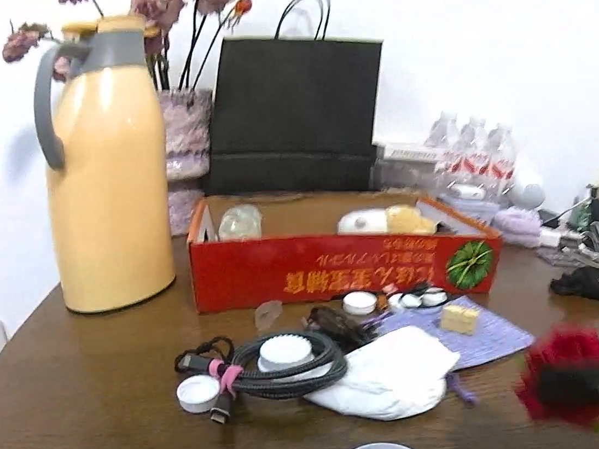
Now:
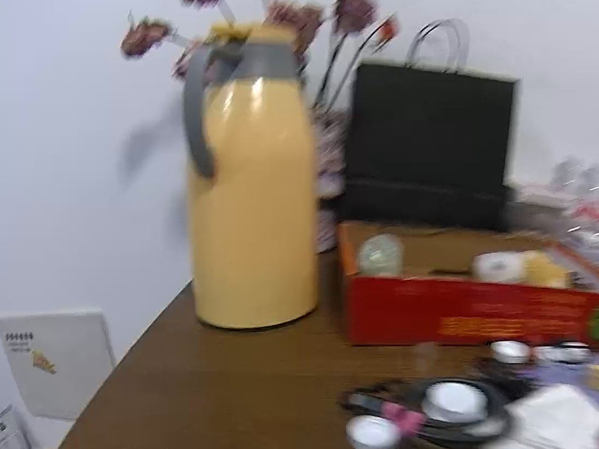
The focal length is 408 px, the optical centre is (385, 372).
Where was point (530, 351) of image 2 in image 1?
[381, 300]
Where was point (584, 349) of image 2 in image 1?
[440, 293]
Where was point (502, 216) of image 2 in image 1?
[372, 176]
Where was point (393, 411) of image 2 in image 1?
[215, 368]
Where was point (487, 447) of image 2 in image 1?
[313, 395]
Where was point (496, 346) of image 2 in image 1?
[347, 298]
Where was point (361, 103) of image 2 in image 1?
[224, 79]
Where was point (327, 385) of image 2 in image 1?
[170, 353]
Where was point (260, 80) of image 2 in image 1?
[107, 69]
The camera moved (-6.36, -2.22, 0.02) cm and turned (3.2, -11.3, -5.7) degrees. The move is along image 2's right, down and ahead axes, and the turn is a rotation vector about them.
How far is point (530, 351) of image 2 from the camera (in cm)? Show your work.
Match in image 1: (381, 300)
Lens distortion: too large to triangulate
Depth ~ 38.8 cm
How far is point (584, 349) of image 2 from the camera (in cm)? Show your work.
Match in image 1: (440, 293)
Lens distortion: too large to triangulate
Depth ~ 39.1 cm
